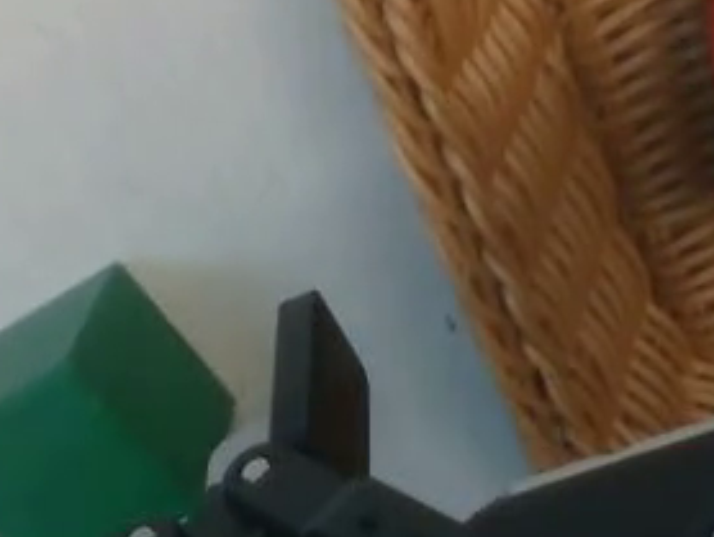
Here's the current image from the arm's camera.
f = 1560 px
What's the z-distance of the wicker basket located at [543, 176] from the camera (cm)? About 32 centimeters
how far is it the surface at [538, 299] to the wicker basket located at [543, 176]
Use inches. About 1 inch
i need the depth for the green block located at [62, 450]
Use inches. About 14 inches
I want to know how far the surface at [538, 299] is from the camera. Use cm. About 31 centimeters
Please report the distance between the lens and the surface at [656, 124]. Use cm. About 34 centimeters
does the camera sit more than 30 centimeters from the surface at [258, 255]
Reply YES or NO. YES
